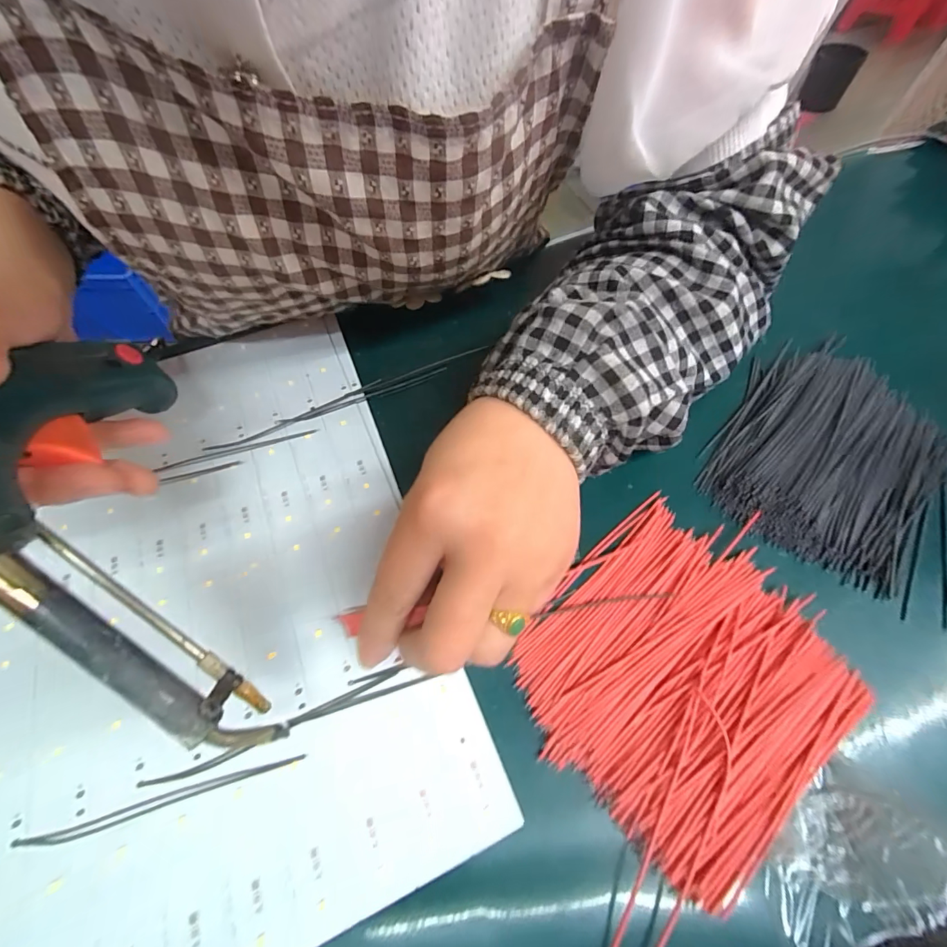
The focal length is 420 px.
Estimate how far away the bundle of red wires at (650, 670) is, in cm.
19.1
